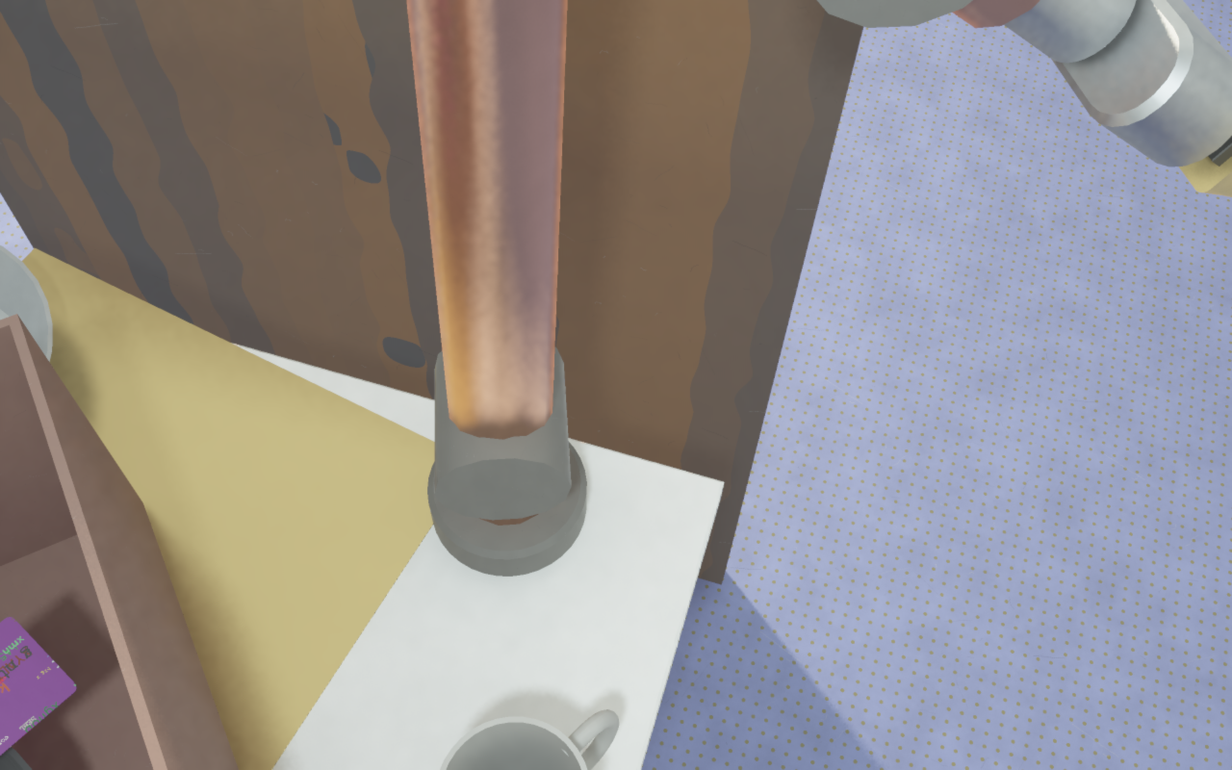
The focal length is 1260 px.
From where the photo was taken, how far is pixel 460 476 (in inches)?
27.83

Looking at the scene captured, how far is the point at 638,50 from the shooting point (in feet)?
2.84

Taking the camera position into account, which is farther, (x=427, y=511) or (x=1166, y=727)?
(x=1166, y=727)

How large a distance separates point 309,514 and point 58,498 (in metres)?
0.15

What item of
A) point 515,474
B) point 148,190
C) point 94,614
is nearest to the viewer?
point 515,474

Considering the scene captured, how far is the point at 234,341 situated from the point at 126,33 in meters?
0.46

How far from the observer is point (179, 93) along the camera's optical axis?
1062 mm

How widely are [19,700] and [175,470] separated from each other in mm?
231

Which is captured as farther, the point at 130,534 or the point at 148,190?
the point at 148,190

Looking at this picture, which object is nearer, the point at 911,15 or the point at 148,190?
the point at 911,15

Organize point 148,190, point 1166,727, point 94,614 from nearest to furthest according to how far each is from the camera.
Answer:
point 94,614, point 148,190, point 1166,727

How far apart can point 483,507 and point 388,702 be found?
0.14 meters

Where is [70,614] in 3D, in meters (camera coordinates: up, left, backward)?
(-0.144, 0.342, -0.790)

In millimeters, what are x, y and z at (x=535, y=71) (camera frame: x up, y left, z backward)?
(117, 30, -472)

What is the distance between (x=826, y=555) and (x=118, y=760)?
1015mm

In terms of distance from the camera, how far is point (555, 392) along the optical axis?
0.74 m

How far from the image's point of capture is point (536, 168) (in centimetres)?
52.0

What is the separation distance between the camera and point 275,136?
1.07 m

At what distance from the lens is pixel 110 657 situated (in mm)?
776

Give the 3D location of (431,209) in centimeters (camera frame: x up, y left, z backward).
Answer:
(7.7, 8.1, -55.5)

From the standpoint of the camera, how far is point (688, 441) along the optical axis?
129.3cm

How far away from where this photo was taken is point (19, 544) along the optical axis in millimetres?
797

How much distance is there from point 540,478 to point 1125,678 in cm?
107.9
